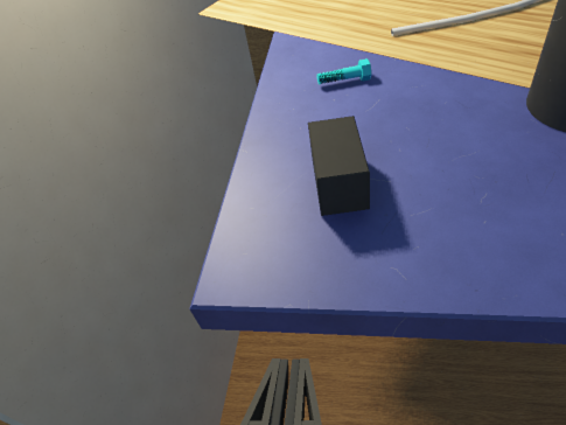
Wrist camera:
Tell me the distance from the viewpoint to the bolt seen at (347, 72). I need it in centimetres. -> 39.7 centimetres
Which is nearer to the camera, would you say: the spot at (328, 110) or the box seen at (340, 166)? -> the box seen at (340, 166)
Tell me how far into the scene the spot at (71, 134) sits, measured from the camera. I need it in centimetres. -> 58.9 centimetres
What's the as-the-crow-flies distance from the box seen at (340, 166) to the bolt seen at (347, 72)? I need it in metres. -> 0.153 metres
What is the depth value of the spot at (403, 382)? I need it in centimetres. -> 111.5 centimetres
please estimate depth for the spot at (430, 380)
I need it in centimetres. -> 110.8 centimetres
